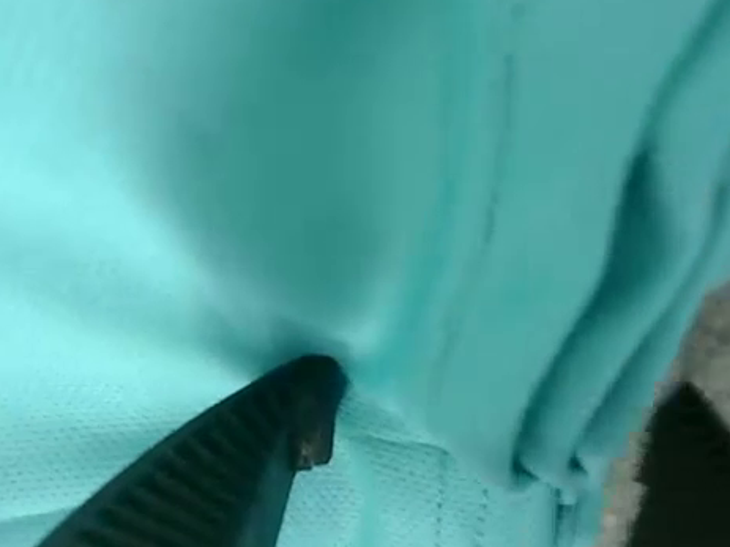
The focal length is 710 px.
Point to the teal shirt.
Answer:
[131,161]

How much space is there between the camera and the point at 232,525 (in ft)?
0.30

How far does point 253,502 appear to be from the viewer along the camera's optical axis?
9.5 centimetres

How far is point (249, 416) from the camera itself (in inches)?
4.23

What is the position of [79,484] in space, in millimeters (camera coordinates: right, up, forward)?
(-51, -38, 129)

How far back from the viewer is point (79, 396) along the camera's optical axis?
0.12 m

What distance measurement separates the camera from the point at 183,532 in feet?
0.29

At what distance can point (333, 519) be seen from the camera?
5.44 inches

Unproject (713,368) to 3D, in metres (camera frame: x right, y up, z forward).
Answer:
(0.055, -0.015, 0.113)

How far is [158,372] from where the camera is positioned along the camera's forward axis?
0.404 ft

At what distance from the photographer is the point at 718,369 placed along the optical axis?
11.3cm
